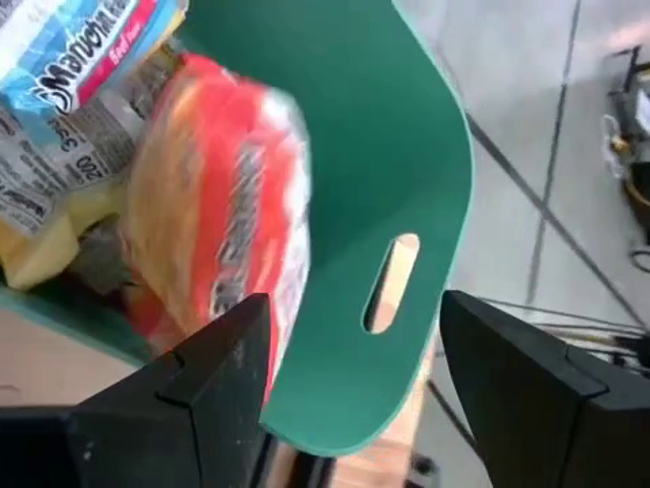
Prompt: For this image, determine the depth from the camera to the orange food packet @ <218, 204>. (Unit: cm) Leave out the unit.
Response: 13.9

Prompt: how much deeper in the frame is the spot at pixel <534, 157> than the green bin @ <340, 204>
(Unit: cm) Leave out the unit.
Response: 221.2

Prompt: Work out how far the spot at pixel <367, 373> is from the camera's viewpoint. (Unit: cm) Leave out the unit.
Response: 21.4

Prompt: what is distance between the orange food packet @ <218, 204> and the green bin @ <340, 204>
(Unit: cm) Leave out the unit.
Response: 15.6

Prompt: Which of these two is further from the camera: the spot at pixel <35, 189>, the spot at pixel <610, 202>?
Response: spot at pixel <610, 202>

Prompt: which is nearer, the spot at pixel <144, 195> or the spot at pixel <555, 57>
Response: spot at pixel <144, 195>

